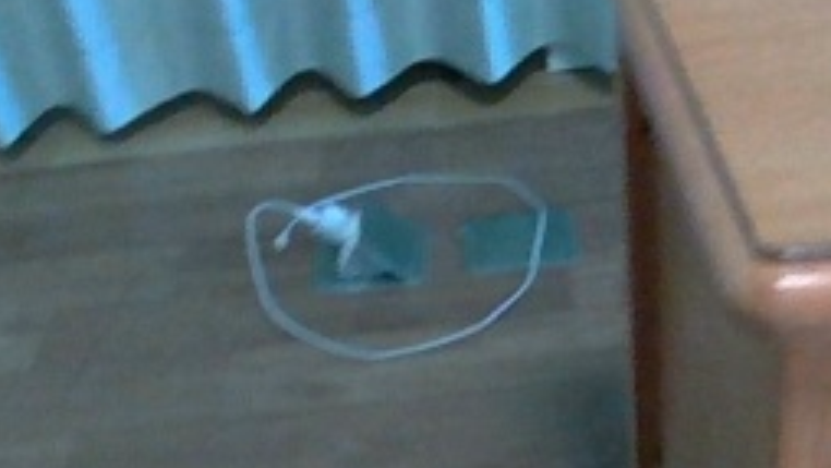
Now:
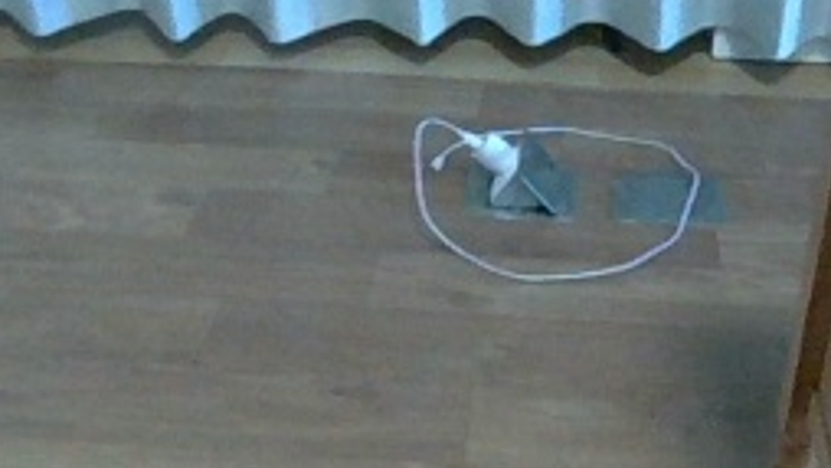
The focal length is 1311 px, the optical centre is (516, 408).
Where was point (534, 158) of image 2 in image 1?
[378, 220]
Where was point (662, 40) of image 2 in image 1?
[494, 71]
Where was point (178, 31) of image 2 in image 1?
[4, 135]
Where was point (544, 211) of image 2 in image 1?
[392, 277]
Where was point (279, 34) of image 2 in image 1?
[108, 121]
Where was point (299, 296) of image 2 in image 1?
[153, 416]
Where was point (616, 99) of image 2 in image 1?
[459, 135]
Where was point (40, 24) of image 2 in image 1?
out of view
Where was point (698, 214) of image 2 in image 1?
[548, 252]
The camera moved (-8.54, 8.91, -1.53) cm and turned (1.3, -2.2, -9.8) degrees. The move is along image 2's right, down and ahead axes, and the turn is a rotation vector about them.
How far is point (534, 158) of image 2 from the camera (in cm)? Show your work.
In image 1: (378, 220)
Lens distortion: small
Corrected for the turn = (378, 220) rotated by (-1.3, 2.2, 9.8) degrees = (460, 234)
Parallax in y = 234 − 158 = 76 px
Pixels from centre = 234 − 408 = -174 px
Depth = (focal length × move down − pixels from centre × move ahead) / parallax = (1311 × 8.91 − (-174) × (-1.53)) / 76 = (11681.01 − 266.22) / 76 = 11414.79 / 76 = 150.2 cm
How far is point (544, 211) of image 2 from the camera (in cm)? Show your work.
In image 1: (392, 277)
Lens distortion: small
Corrected for the turn = (392, 277) rotated by (-1.3, 2.2, 9.8) degrees = (464, 292)
Parallax in y = 292 − 211 = 81 px
Pixels from centre = 292 − 408 = -116 px
Depth = (focal length × move down − pixels from centre × move ahead) / parallax = (1311 × 8.91 − (-116) × (-1.53)) / 81 = (11681.01 − 177.48) / 81 = 11503.53 / 81 = 142.0 cm
